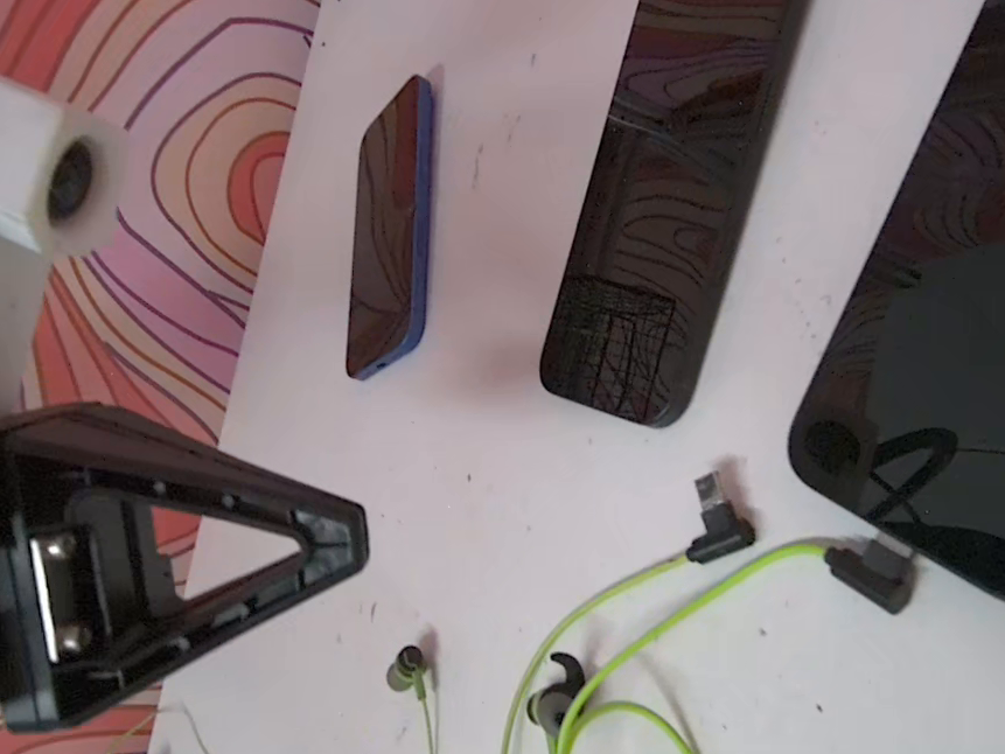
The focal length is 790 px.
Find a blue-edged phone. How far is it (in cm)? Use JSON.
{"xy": [398, 141], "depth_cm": 43.4}
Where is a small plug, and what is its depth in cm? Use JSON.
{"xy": [725, 536], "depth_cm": 21.7}
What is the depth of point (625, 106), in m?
0.287
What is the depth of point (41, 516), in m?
0.178
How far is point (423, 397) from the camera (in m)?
0.376
